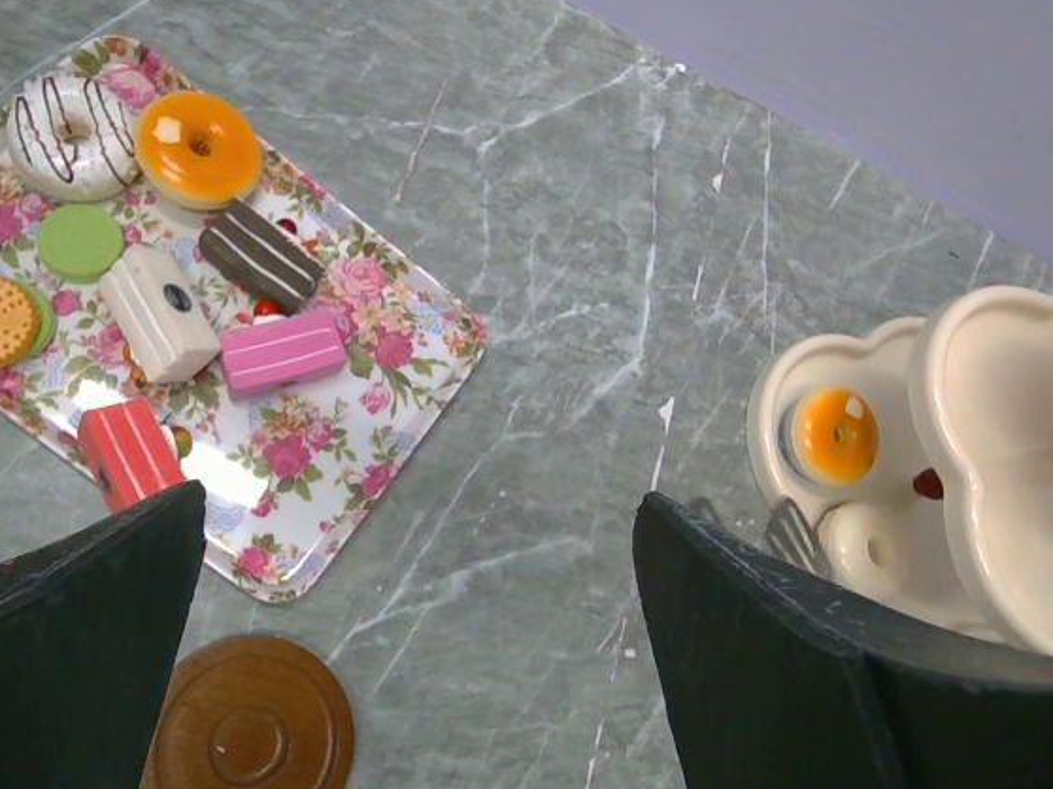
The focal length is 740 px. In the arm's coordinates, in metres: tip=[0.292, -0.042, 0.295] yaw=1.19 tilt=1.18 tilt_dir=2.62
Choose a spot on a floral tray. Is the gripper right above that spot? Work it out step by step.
Floral tray: at (295, 463)
Going straight down, the gripper lands at: (272, 577)
Offset right in the image ≈ 0.008 m
Offset up in the image ≈ 0.064 m
Image right, in the arm's axes = (cos(yaw), sin(yaw)) = (cos(1.19), sin(1.19)) = (0.372, 0.928)
Image up, in the arm's axes = (-sin(yaw), cos(yaw)) = (-0.928, 0.372)
Move = offset right × image right + offset up × image up = 0.008 × (0.372, 0.928) + 0.064 × (-0.928, 0.372) = (-0.056, 0.031) m
New position = tip + move = (0.292, -0.042) + (-0.056, 0.031) = (0.236, -0.011) m
Length of the move = √((-0.056)² + 0.031²) = 0.064 m
Lined up (within 0.02 m)? 0.064 ≥ 0.02, so no
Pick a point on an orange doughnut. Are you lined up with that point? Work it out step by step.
Orange doughnut: at (199, 151)
Going straight down, the gripper lands at: (272, 577)
Offset right in the image ≈ -0.063 m
Offset up in the image ≈ 0.236 m
Image right, in the arm's axes = (cos(yaw), sin(yaw)) = (cos(1.19), sin(1.19)) = (0.372, 0.928)
Image up, in the arm's axes = (-sin(yaw), cos(yaw)) = (-0.928, 0.372)
Move = offset right × image right + offset up × image up = -0.063 × (0.372, 0.928) + 0.236 × (-0.928, 0.372) = (-0.242, 0.029) m
New position = tip + move = (0.292, -0.042) + (-0.242, 0.029) = (0.050, -0.013) m
Length of the move = √((-0.242)² + 0.029²) = 0.244 m
Lined up (within 0.02 m)? 0.244 ≥ 0.02, so no
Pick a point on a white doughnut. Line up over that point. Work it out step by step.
White doughnut: at (68, 129)
Going straight down, the gripper lands at: (272, 577)
Offset right in the image ≈ -0.131 m
Offset up in the image ≈ 0.232 m
Image right, in the arm's axes = (cos(yaw), sin(yaw)) = (cos(1.19), sin(1.19)) = (0.372, 0.928)
Image up, in the arm's axes = (-sin(yaw), cos(yaw)) = (-0.928, 0.372)
Move = offset right × image right + offset up × image up = -0.131 × (0.372, 0.928) + 0.232 × (-0.928, 0.372) = (-0.264, -0.035) m
New position = tip + move = (0.292, -0.042) + (-0.264, -0.035) = (0.028, -0.077) m
Length of the move = √((-0.264)² + (-0.035)²) = 0.266 m
Lined up before moving (within 0.02 m)? 0.266 ≥ 0.02, so no
